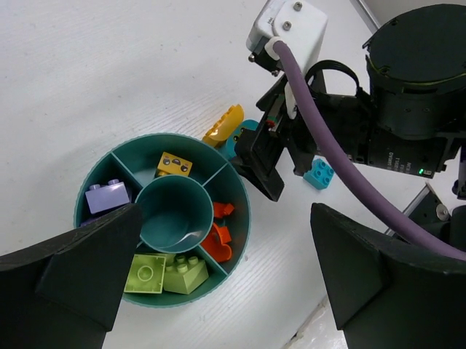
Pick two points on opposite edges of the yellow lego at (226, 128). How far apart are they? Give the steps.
Actual size: about 2.2 cm
Opposite edges: (218, 120), (232, 133)
Apparent size = sqrt((232 - 218)^2 + (133 - 120)^2) = 19 px
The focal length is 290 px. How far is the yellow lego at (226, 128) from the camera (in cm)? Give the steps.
Distance = focal length * actual size / apparent size = 290 * 2.2 / 19 = 33.6 cm
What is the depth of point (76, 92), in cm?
32.6
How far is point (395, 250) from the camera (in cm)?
8.2
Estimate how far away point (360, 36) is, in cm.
52.1
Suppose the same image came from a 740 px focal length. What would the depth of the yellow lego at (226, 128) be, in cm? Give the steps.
Distance = focal length * actual size / apparent size = 740 * 2.2 / 19 = 85.7 cm
